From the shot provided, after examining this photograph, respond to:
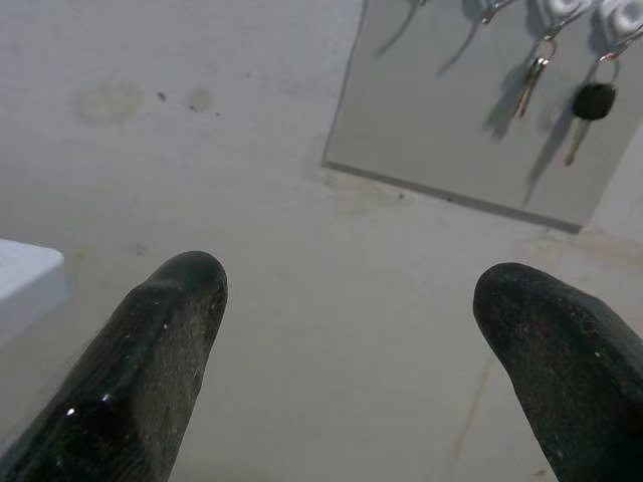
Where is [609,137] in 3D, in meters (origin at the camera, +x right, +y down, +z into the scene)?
(0.284, -0.102, 0.411)

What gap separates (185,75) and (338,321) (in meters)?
0.327

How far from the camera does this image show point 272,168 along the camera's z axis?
443 mm

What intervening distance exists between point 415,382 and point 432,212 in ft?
0.765

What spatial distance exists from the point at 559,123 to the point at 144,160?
1.432ft

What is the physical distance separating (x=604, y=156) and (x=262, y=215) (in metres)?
0.366

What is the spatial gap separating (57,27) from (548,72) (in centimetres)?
48.4

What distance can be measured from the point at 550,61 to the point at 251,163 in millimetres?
312

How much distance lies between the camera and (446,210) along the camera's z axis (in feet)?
1.477

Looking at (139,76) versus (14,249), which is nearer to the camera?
(14,249)

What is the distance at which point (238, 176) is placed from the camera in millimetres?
448

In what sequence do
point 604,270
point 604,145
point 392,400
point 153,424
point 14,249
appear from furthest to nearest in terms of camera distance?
point 392,400, point 604,270, point 604,145, point 14,249, point 153,424

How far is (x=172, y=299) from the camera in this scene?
0.073 metres

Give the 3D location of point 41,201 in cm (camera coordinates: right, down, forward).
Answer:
(-33.2, -4.2, 46.7)

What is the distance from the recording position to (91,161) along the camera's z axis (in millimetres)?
448

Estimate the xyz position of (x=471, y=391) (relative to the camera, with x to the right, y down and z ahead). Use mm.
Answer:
(189, 202, 536)

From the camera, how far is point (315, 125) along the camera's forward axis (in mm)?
425

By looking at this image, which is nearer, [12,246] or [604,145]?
[12,246]

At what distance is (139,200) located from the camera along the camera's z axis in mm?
462

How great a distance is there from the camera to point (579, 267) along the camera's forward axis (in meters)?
0.467

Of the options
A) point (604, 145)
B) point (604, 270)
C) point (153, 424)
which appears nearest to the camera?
point (153, 424)

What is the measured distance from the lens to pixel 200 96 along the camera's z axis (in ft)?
1.377

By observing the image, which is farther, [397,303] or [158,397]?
[397,303]
